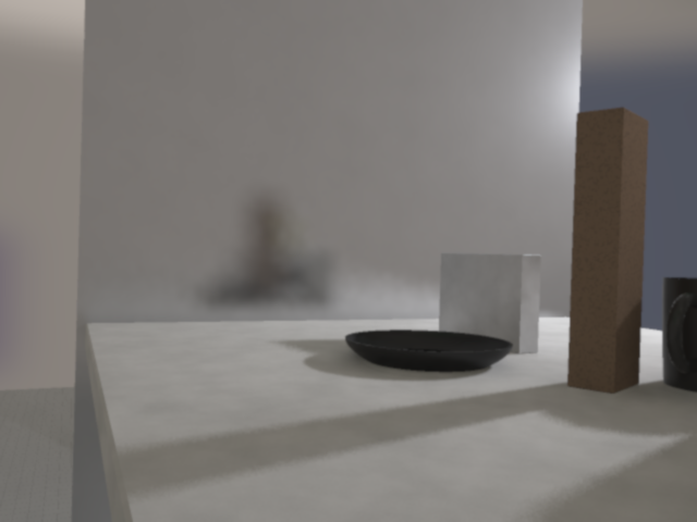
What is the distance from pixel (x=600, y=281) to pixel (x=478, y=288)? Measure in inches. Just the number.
9.2

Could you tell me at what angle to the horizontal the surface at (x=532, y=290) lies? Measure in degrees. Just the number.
90

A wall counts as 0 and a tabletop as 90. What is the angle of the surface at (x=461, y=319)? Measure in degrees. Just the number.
0

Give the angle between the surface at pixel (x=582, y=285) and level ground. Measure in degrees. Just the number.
90

